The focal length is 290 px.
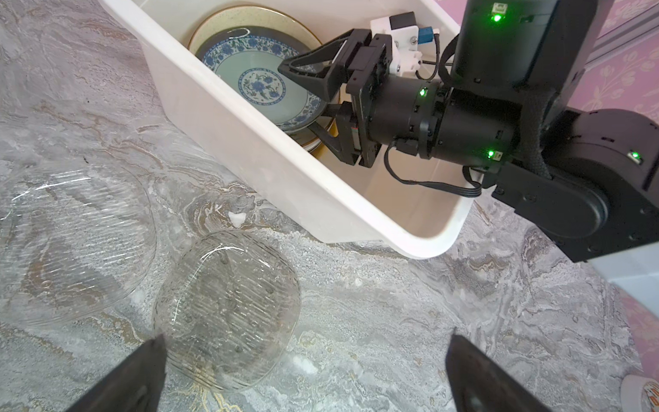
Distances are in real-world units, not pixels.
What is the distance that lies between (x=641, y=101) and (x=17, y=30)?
3.403 feet

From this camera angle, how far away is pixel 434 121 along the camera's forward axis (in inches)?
8.97

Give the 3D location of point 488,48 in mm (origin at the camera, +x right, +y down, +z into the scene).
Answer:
(95, -89, 178)

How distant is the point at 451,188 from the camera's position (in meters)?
0.252

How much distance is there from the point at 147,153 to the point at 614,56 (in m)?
0.920

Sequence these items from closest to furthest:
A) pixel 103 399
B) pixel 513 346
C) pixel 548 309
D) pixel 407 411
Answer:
pixel 103 399
pixel 407 411
pixel 513 346
pixel 548 309

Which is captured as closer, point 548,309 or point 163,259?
point 163,259

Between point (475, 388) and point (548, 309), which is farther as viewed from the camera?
point (548, 309)

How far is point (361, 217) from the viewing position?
212 millimetres

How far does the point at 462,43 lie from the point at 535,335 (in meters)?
0.493

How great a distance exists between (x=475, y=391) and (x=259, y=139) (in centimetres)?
16.9

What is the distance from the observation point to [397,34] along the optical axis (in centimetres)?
27.9

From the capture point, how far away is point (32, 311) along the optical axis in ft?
0.836

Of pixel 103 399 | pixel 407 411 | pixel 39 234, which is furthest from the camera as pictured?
pixel 407 411

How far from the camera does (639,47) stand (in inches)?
24.58

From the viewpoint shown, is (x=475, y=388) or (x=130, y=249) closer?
(x=475, y=388)

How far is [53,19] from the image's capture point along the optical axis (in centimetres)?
30.3

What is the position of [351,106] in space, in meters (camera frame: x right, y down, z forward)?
(0.018, -0.083, 0.253)

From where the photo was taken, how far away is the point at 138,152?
316 mm

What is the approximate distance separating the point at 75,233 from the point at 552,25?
1.362 ft

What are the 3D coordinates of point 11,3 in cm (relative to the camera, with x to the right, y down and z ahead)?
(-36.4, -21.7, 28.8)

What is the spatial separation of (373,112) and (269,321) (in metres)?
0.246

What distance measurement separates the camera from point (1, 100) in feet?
0.885
